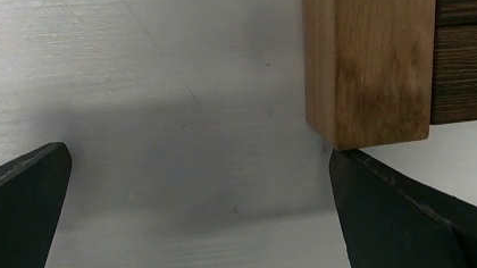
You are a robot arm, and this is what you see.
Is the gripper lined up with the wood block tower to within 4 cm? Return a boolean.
false
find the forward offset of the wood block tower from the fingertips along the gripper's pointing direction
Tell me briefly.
1.3 cm forward.
